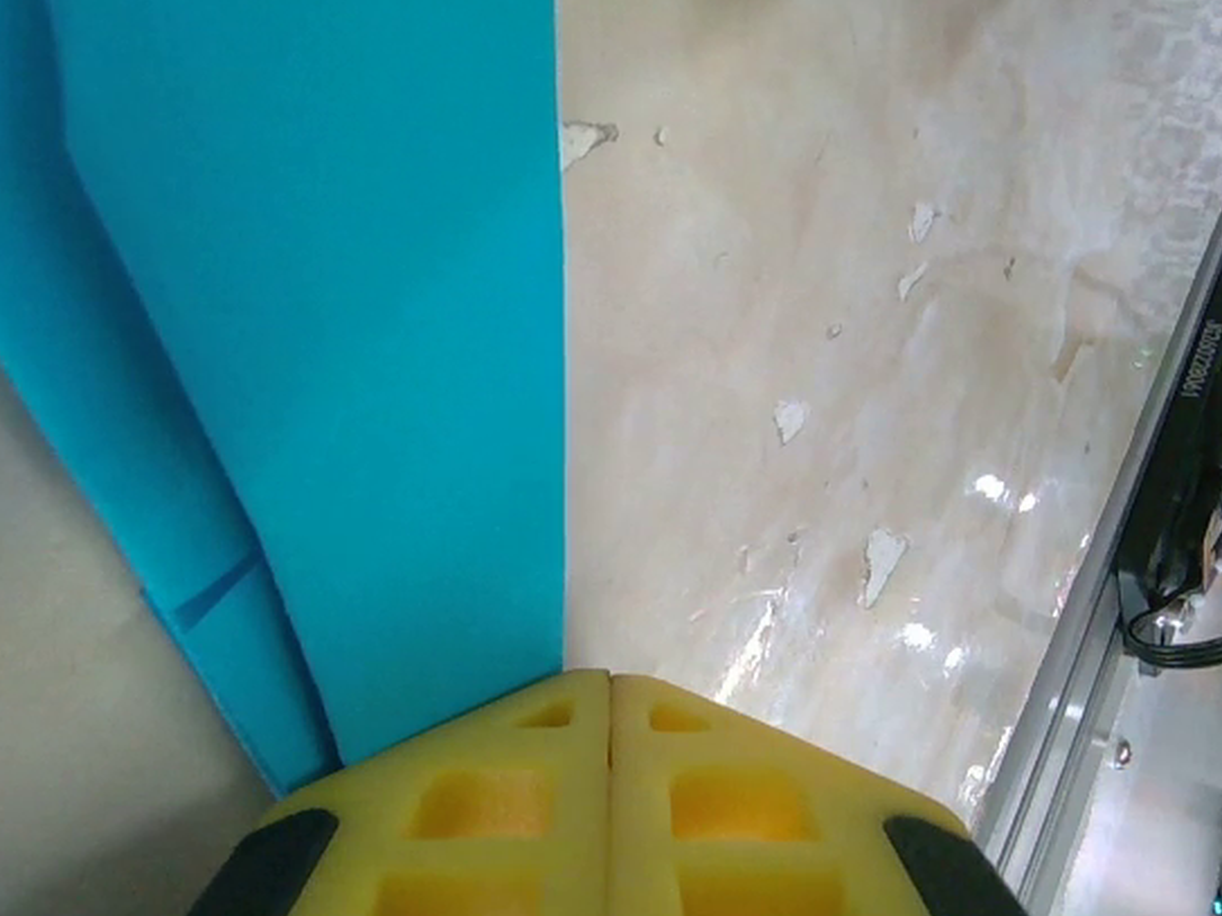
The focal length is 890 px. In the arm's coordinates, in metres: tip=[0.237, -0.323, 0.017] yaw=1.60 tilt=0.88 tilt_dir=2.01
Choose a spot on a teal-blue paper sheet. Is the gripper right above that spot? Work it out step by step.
Teal-blue paper sheet: pixel (302, 257)
Going straight down, the gripper lands at: (576, 707)
Offset right in the image ~ -0.035 m
Offset up in the image ~ 0.048 m
Image right, in the arm's axes = (cos(yaw), sin(yaw)) = (cos(1.60), sin(1.60)) = (-0.029, 1.000)
Image up, in the arm's axes = (-sin(yaw), cos(yaw)) = (-1.000, -0.029)
Move = offset right * image right + offset up * image up = -0.035 * (-0.029, 1.000) + 0.048 * (-1.000, -0.029) = (-0.047, -0.036) m
Goal = tip + move = (0.237, -0.323) + (-0.047, -0.036) = (0.190, -0.359) m
Length of the move = sqrt((-0.047)**2 + (-0.036)**2) = 0.059 m
Lined up (within 0.02 m)? 0.059 >= 0.02, so no
